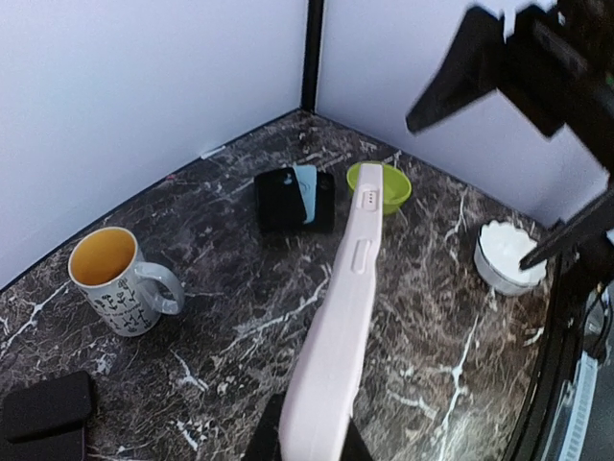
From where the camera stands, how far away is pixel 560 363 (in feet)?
1.17

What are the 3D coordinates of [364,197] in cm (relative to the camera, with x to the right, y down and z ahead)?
(2.3, -1.2, 11.7)

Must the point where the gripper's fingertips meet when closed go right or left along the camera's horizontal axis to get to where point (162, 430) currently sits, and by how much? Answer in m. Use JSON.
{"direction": "left", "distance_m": 0.040}

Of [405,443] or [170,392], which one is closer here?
[405,443]

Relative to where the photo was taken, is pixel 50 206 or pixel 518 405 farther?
pixel 50 206

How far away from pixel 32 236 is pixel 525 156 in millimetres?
974

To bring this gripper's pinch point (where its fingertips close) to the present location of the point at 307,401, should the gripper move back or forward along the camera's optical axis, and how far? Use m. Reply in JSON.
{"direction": "back", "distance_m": 0.038}

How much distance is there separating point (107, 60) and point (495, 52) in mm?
521

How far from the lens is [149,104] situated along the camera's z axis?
0.52m

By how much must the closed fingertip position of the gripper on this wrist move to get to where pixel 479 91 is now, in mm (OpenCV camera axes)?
(98, -132, 61)

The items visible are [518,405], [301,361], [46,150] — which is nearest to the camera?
[301,361]

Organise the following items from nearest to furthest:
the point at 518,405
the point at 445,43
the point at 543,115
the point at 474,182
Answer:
the point at 543,115, the point at 518,405, the point at 445,43, the point at 474,182

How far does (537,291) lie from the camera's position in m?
0.46

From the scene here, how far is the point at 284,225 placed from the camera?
0.49 meters

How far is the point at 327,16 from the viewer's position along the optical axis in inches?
28.05

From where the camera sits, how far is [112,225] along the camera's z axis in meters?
0.51

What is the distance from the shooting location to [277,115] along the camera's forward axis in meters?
0.83

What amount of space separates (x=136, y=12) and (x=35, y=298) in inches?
18.82

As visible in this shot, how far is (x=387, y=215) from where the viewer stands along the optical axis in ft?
1.85

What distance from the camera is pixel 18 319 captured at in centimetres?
36.2

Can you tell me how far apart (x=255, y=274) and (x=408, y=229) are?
0.27 meters

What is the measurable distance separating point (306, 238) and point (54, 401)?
0.43 m

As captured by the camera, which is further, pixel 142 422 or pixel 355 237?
pixel 355 237

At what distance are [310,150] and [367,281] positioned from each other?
0.64 metres

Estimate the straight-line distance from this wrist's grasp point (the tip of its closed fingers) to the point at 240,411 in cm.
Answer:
28.3

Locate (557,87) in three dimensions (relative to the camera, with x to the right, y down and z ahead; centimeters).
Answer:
(13.0, -7.2, 11.8)

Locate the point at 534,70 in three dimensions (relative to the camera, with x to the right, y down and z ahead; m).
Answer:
(0.121, -0.082, 0.124)
